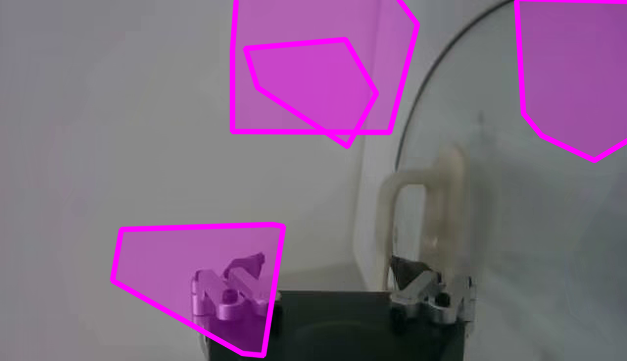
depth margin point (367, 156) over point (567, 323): 31 cm
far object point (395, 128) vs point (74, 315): Point (74, 315)
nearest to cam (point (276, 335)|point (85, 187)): Point (276, 335)
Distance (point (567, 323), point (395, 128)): 25 cm
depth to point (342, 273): 56 cm
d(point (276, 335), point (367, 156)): 35 cm
